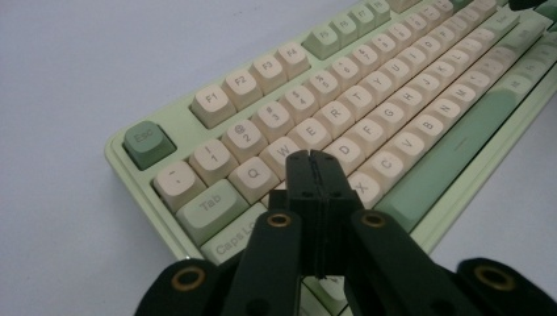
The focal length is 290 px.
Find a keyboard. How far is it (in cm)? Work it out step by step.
Position in the image: (409, 88)
Opposite edges: (107, 143), (533, 117)
Apparent size = √((533 − 107)² + (143 − 117)²) = 427 px
Actual size ≈ 24.0 cm
Distance from the camera = focal length × actual size / apparent size = 290 × 24.0 / 427 = 16.3 cm
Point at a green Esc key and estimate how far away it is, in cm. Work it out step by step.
Position in the image: (147, 144)
Opposite edges: (136, 125), (158, 161)
Apparent size = √((158 − 136)² + (161 − 125)²) = 42 px
Actual size ≈ 1.9 cm
Distance from the camera = focal length × actual size / apparent size = 290 × 1.9 / 42 = 13.1 cm
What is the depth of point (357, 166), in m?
0.143
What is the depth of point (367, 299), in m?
0.063
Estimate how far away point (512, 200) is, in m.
0.163
